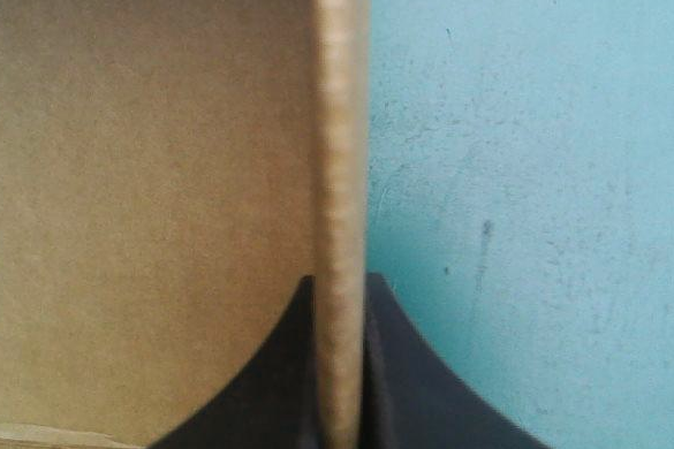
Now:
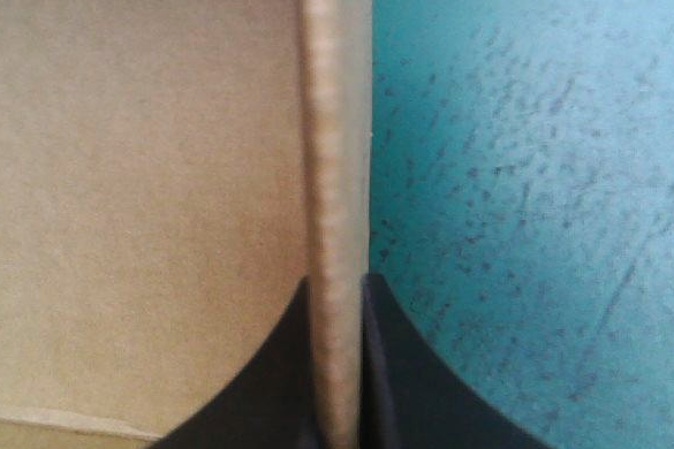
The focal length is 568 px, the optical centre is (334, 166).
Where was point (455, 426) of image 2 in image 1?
on the gripper
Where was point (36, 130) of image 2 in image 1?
out of view
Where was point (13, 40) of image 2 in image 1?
out of view
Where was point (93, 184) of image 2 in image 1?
out of view
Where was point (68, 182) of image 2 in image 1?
out of view
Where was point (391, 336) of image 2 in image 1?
on the gripper
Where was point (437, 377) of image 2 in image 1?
on the gripper
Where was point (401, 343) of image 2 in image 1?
on the gripper
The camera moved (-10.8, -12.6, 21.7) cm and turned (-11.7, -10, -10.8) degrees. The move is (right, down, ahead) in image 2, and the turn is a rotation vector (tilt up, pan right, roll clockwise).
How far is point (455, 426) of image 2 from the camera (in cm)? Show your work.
Same point in image 1: it moves with the camera, so can't triangulate
Depth by eye ~ 6.8 cm
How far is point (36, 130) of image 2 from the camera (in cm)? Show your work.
Same point in image 1: out of view, so can't triangulate
Depth by eye ~ 18.0 cm
